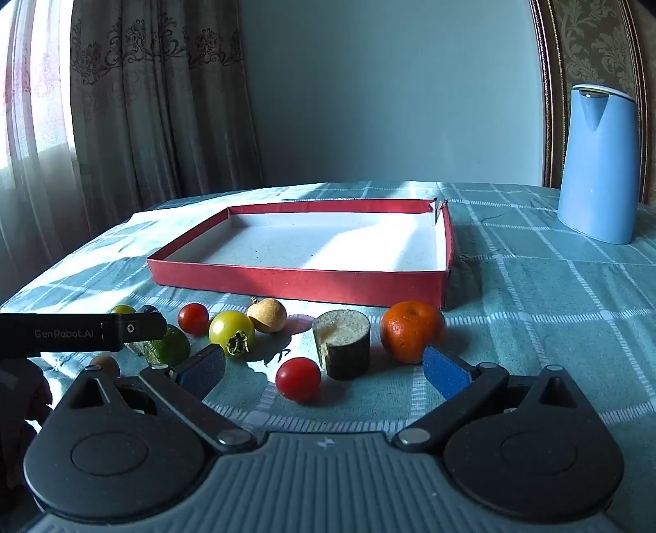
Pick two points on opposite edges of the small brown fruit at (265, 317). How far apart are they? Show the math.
Physical size ≈ 2.6 cm
Edges: (265, 332), (267, 298)
Size in pixels = √((267 - 265)² + (332 - 298)²) = 34 px
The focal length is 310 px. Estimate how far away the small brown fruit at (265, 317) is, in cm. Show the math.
Distance from the camera = focal length × physical size / size in pixels = 310 × 2.6 / 34 = 23.7 cm
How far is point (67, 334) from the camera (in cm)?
11.2
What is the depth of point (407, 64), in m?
0.89
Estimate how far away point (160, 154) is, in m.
0.91
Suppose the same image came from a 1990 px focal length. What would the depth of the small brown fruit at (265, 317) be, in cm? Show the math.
Distance from the camera = focal length × physical size / size in pixels = 1990 × 2.6 / 34 = 152.2 cm
